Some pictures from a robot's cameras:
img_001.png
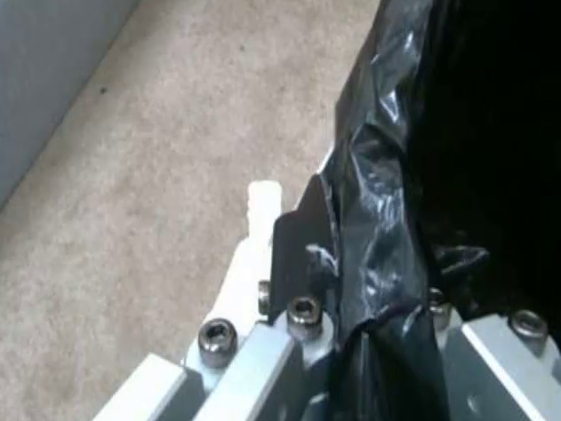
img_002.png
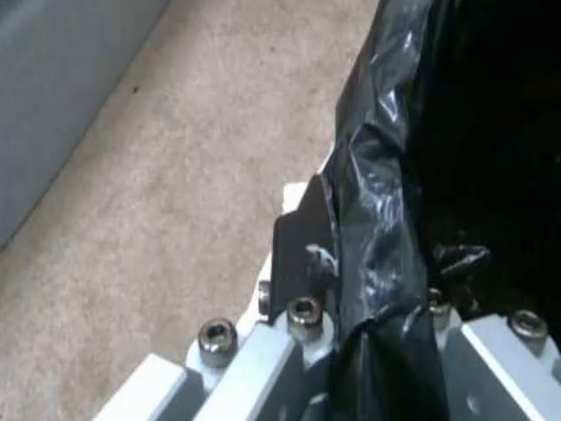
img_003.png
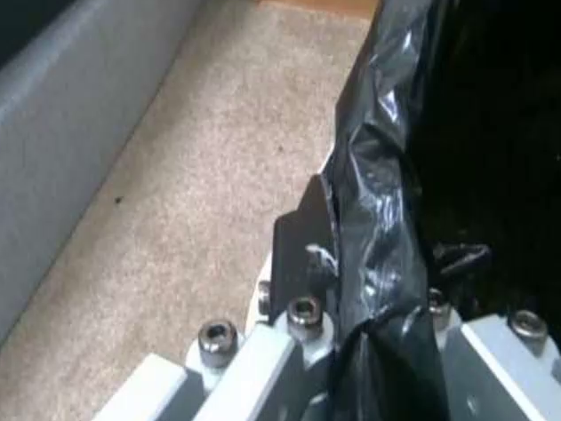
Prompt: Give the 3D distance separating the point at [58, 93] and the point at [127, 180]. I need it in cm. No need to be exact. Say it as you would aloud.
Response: Thirteen centimetres.

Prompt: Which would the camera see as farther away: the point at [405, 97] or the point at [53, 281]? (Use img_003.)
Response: The point at [53, 281].

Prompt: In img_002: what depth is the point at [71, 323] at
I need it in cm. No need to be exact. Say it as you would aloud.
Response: Forty-seven centimetres.

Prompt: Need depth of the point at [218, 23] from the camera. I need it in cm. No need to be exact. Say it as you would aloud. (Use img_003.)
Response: Eighty centimetres.

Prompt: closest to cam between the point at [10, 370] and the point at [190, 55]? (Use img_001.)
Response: The point at [10, 370].

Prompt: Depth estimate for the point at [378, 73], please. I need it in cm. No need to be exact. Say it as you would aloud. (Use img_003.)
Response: Eleven centimetres.

